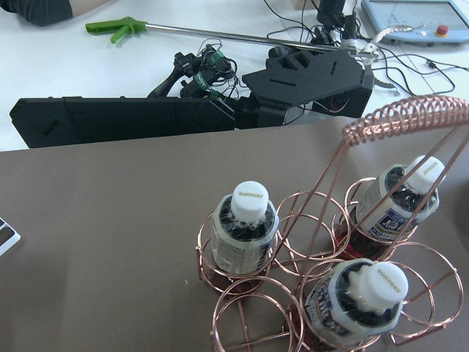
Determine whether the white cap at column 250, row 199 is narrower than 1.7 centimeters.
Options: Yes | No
No

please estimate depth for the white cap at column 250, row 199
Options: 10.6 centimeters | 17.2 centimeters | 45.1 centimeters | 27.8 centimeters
27.8 centimeters

